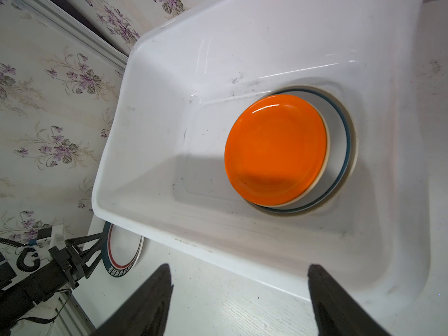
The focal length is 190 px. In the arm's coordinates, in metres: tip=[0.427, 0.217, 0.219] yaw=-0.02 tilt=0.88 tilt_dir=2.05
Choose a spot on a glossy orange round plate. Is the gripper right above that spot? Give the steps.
Glossy orange round plate: pixel (275, 149)
Going straight down, the gripper lands at: (310, 243)
Offset right in the image ≈ -0.026 m
Offset up in the image ≈ 0.122 m
Image right, in the arm's axes = (cos(yaw), sin(yaw)) = (cos(-0.02), sin(-0.02)) = (1.000, -0.020)
Image up, in the arm's axes = (-sin(yaw), cos(yaw)) = (0.020, 1.000)
Move = offset right × image right + offset up × image up = -0.026 × (1.000, -0.020) + 0.122 × (0.020, 1.000) = (-0.024, 0.123) m
New position = tip + move = (0.427, 0.217) + (-0.024, 0.123) = (0.403, 0.340) m
Length of the move = √((-0.024)² + 0.123²) = 0.125 m
Lined up (within 0.02 m)? 0.125 ≥ 0.02, so no
